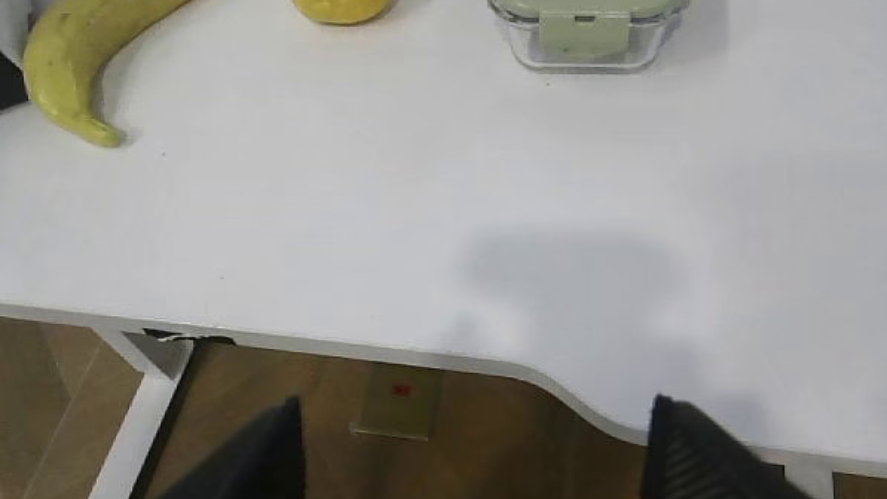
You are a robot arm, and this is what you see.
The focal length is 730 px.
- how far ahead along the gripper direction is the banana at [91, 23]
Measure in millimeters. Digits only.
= 384
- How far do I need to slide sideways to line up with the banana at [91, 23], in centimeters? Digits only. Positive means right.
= -22.4
